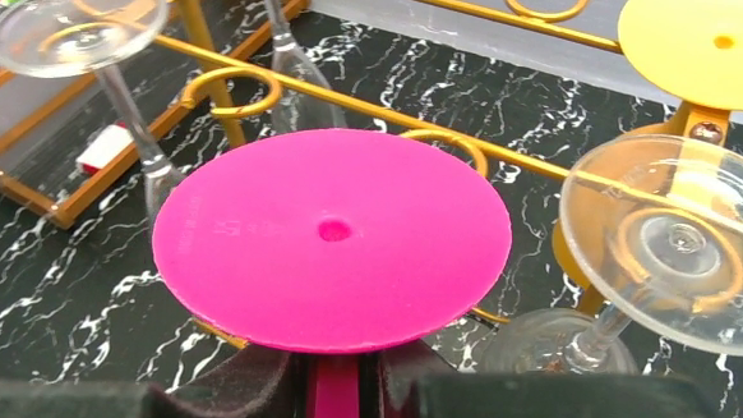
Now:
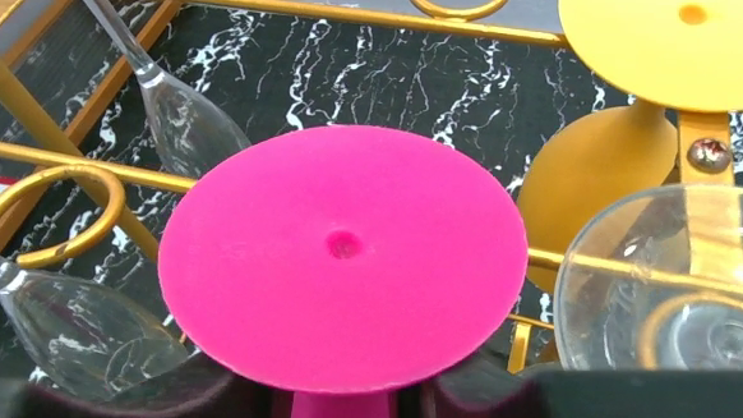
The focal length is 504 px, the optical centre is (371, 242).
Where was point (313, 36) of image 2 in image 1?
[411, 53]
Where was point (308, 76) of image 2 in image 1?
[399, 86]
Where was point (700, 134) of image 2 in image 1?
[703, 120]
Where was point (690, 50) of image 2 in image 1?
[711, 63]
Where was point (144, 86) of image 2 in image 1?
[277, 49]
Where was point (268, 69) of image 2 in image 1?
[366, 75]
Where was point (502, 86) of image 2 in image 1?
[575, 125]
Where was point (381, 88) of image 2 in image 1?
[463, 108]
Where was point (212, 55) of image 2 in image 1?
[319, 55]
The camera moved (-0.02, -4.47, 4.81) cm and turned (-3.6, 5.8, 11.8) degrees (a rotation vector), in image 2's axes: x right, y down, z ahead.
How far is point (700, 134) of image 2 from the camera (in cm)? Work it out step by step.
In image 1: (703, 120)
Lens distortion: small
Without the rotation = (703, 120) rotated by (3.6, -5.8, -11.8) degrees = (607, 36)
Shift in y = 36 - 134 = -98 px
Pixels from centre = 36 - 242 = -206 px
Depth = (focal length * move down - pixels from centre * move ahead) / shift = (504 * (-4.47) - (-206) * 4.81) / (-98) = (-2252.88 - (-990.86)) / (-98) = -1262.02 / (-98) = 12.9 cm
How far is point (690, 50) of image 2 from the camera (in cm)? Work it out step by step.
In image 1: (711, 63)
Lens distortion: small
Without the rotation = (711, 63) rotated by (3.6, -5.8, -11.8) degrees = (605, -21)
Shift in x = 605 - 690 = -85 px
Pixels from centre = 605 - 371 = 234 px
Depth = (focal length * move right - pixels from centre * move ahead) / shift = (504 * (-0.02) - 234 * 4.81) / (-85) = (-10.08 - 1125.54) / (-85) = -1135.62 / (-85) = 13.4 cm
